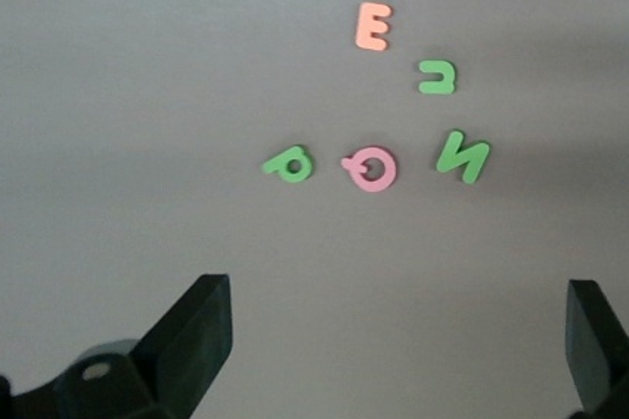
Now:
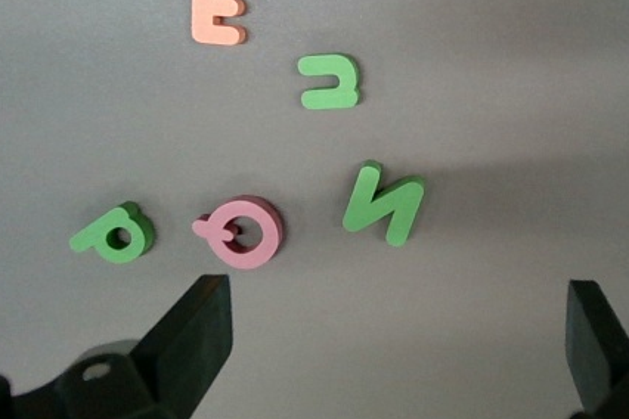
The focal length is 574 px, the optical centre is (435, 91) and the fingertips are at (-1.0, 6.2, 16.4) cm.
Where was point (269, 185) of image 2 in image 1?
[391, 139]
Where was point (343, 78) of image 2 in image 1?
[446, 76]
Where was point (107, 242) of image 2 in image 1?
[285, 168]
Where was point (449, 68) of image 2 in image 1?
[512, 75]
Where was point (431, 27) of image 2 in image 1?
[503, 48]
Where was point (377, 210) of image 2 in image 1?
[458, 160]
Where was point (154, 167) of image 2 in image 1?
[319, 123]
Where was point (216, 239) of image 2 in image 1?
[355, 171]
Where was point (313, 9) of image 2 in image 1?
[431, 32]
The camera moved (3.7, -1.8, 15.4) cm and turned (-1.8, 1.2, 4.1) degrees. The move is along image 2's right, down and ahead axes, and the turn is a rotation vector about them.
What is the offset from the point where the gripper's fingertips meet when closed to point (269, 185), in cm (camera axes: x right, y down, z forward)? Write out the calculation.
In image 1: (391, 139)
Lens distortion: small
With the camera's turn undone = (391, 139) rotated by (1.8, -1.2, -4.1) degrees = (382, 124)
Parallax in x = 382 - 269 = 113 px
Pixels from centre = 382 - 435 = -53 px
Depth = (focal length · move right - pixels from centre · move ahead) / parallax = (574 · 3.7 - (-53) · 15.4) / 113 = (2123.8 - (-816.2)) / 113 = 2940 / 113 = 26.0 cm
Right of the camera = (x - centre x) · depth / focal length = (269 - 435) · 26.0 / 574 = -7.5 cm
Down from the camera = (y - centre y) · depth / focal length = (185 - 91) · 26.0 / 574 = 4.3 cm
From the fingertips = (right, down, depth) - fingertips = (-7.5, 4.3, 26.0) - (-1.0, 6.2, 16.4) = (-6.5, -1.9, 9.6) cm
Between the fingers? no
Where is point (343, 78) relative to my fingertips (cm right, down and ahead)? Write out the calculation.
In image 1: (446, 76)
Lens distortion: small
With the camera's turn undone = (446, 76) rotated by (1.8, -1.2, -4.1) degrees = (432, 58)
Parallax in x = 432 - 343 = 89 px
Pixels from centre = 432 - 435 = -3 px
Depth = (focal length · move right - pixels from centre · move ahead) / parallax = (574 · 3.7 - (-3) · 15.4) / 89 = (2123.8 - (-46.2)) / 89 = 2170 / 89 = 24.4 cm
Right of the camera = (x - centre x) · depth / focal length = (343 - 435) · 24.4 / 574 = -3.9 cm
Down from the camera = (y - centre y) · depth / focal length = (78 - 91) · 24.4 / 574 = -0.6 cm
From the fingertips = (right, down, depth) - fingertips = (-3.9, -0.6, 24.4) - (-1.0, 6.2, 16.4) = (-2.9, -6.8, 8.0) cm
Between the fingers? no
